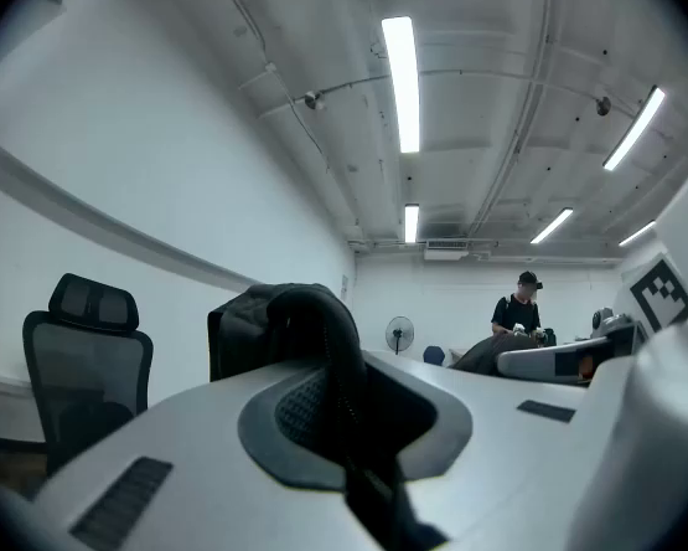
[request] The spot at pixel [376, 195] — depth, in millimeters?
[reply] The camera is 2775 millimeters from the spot at pixel [376, 195].
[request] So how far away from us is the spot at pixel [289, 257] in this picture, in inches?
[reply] That's 83.9 inches.
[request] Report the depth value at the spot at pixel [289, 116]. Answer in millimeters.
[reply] Approximately 1438 millimeters.
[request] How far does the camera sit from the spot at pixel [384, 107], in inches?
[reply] 55.3 inches from the camera.
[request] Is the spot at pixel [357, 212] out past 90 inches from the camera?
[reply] Yes.
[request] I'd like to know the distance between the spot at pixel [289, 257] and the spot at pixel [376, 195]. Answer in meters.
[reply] My estimate is 1.695 meters.
